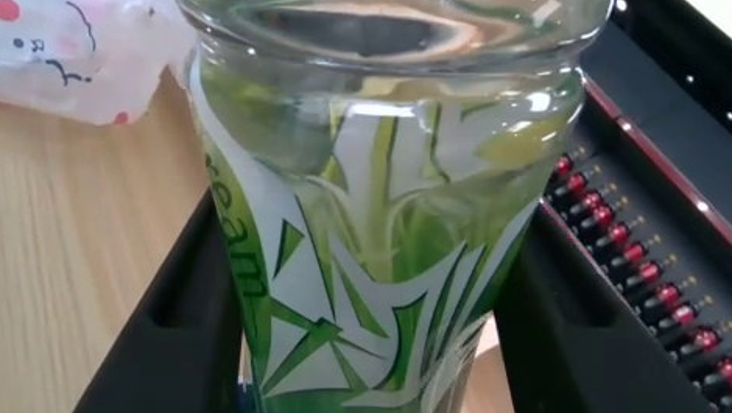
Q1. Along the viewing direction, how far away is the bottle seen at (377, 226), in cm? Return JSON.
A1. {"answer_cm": 7.3}

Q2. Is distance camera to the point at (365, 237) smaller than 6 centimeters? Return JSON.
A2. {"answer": false}

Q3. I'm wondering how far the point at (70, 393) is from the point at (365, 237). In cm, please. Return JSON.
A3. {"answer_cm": 19.6}

